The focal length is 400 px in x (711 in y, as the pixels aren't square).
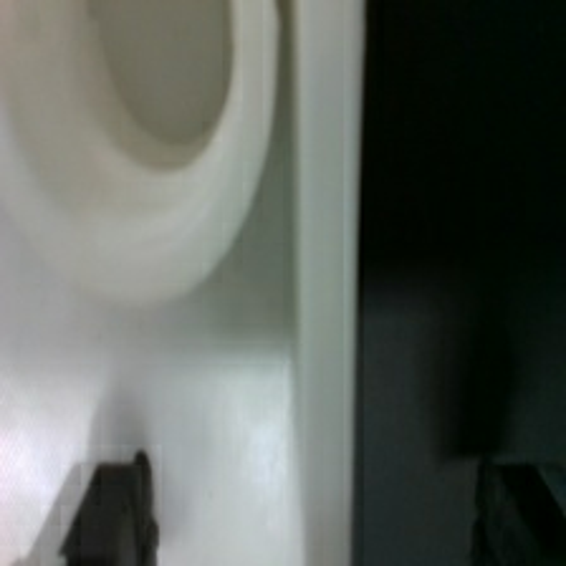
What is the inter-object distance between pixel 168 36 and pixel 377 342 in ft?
0.184

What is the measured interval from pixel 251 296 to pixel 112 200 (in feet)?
0.094

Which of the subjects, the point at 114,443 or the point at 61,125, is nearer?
the point at 61,125

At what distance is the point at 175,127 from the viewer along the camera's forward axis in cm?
7.7

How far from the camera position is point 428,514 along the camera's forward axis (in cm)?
10.0

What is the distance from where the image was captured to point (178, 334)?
8.5 centimetres

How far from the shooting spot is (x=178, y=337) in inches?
3.36

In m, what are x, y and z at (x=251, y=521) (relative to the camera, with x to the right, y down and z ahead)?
(-0.009, 0.033, 0.096)

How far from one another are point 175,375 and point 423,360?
0.056 meters

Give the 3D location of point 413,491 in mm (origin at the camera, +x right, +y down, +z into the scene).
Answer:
(31, 30, 99)

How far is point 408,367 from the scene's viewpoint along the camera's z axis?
0.301ft

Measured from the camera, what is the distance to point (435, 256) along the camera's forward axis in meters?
0.086

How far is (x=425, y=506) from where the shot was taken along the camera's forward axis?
0.100 metres

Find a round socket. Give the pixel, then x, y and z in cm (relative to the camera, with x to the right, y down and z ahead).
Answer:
(152, 127), at (-2.6, -1.6, 7.7)

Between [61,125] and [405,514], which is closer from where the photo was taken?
[61,125]

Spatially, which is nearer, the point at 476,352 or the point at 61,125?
the point at 61,125

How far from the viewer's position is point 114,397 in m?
0.088

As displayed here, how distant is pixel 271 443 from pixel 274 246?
0.089ft
